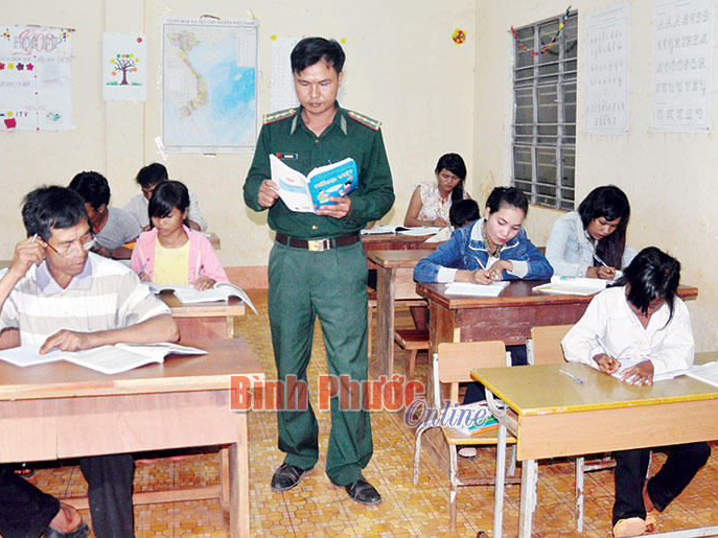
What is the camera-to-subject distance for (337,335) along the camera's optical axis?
3.01 metres

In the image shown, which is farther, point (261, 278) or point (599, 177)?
point (261, 278)

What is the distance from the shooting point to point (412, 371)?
14.9 ft

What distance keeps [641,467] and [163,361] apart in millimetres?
1646

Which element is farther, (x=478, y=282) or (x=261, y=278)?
(x=261, y=278)

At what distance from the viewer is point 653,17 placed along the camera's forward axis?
4.62 m

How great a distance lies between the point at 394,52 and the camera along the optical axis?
7.25 meters

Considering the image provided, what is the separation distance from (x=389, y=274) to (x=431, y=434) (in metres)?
1.04

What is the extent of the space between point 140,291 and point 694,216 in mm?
3093

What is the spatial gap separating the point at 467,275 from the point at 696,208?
4.86 ft

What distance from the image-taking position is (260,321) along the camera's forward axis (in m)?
6.00

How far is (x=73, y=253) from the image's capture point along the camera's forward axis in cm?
238

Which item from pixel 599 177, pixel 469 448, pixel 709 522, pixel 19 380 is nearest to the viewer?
pixel 19 380

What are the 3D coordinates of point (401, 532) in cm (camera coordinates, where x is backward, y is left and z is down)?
(-282, -15, 93)

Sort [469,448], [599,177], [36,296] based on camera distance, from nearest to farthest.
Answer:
[36,296], [469,448], [599,177]

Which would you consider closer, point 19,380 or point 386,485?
point 19,380

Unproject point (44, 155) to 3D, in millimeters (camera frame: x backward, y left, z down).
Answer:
(-6807, 2722, -986)

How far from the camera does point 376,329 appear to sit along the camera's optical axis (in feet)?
15.0

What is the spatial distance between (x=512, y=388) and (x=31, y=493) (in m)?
1.55

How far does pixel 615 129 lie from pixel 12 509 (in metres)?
4.08

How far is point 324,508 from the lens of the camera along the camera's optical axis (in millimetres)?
2974

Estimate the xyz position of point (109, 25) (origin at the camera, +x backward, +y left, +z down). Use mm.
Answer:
(-6682, 2117, -2064)

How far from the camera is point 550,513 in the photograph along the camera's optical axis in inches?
118
